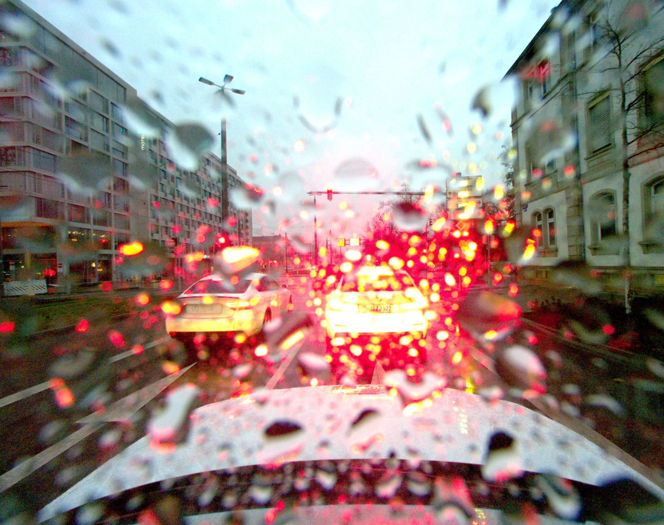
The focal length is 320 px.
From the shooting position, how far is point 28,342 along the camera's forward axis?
7.41 metres

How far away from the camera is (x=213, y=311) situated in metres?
6.03

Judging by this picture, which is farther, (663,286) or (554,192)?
(554,192)

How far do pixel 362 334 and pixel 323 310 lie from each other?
0.73m

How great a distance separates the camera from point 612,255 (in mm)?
11657

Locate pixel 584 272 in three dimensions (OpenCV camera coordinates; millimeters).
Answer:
(10660, 406, 12961)

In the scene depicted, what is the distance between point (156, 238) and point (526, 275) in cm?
6477

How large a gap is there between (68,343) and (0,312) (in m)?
11.3

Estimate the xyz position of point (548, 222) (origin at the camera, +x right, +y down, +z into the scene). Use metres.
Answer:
(10.92, -1.96, 15.64)

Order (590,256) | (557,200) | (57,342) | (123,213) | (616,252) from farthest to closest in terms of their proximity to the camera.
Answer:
(123,213), (557,200), (590,256), (616,252), (57,342)

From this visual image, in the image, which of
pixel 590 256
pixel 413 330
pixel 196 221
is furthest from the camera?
pixel 196 221

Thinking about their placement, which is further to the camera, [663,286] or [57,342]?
[663,286]

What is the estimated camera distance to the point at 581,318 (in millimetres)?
6196

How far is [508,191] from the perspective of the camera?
15540 mm

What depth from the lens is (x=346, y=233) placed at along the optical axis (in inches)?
2759

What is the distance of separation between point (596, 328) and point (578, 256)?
9.30 m

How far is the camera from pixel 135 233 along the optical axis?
203 feet

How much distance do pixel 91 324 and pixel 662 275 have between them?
17268 mm

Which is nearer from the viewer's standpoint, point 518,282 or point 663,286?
point 663,286

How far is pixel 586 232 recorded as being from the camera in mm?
12900

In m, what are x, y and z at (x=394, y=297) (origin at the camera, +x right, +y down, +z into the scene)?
(1.03, 0.56, 5.23)

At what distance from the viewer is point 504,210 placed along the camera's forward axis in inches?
618

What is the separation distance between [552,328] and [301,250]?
132 ft
